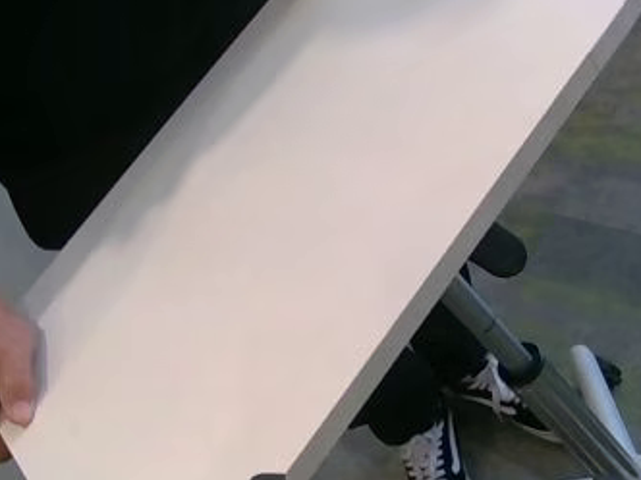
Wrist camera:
closer to viewer the point at x=329, y=74 vs the point at x=350, y=403 = The point at x=350, y=403.
closer to viewer the point at x=174, y=436 vs the point at x=58, y=346 = The point at x=174, y=436.
closer to viewer the point at x=251, y=8 vs the point at x=188, y=457 = The point at x=188, y=457.
the point at x=506, y=133 depth from viewpoint = 16 in.
the point at x=350, y=403 ↔ the point at x=58, y=346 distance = 11 in.
distance the point at x=506, y=133 to the point at x=329, y=74 = 8 in.
dist the point at x=174, y=436 to the point at x=251, y=8 = 18 in.
